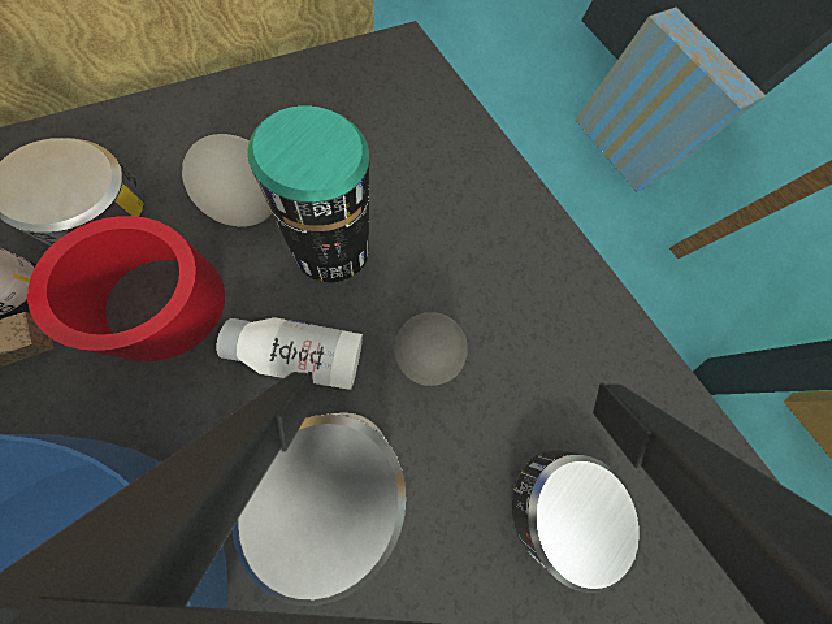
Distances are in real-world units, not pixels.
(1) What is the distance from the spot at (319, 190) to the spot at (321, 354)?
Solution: 10.8 centimeters
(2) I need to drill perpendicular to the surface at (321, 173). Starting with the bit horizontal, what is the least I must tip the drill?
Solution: 90°
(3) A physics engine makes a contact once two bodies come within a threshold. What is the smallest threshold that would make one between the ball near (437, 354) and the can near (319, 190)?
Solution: 6.5 centimeters
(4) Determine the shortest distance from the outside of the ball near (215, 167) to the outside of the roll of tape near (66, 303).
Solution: 2.6 centimeters
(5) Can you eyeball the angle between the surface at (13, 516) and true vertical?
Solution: 90°
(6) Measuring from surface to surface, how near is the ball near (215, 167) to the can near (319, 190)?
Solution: 1.8 centimeters
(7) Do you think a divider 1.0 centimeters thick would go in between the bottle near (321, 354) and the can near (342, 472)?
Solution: yes
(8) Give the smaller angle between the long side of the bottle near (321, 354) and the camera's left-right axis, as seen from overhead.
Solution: 9°
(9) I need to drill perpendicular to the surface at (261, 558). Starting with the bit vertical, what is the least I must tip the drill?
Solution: 0°
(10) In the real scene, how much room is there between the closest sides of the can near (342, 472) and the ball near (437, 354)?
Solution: 4.2 centimeters
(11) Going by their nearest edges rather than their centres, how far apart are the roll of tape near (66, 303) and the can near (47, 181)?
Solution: 1.8 centimeters
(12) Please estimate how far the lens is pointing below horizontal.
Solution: 71°
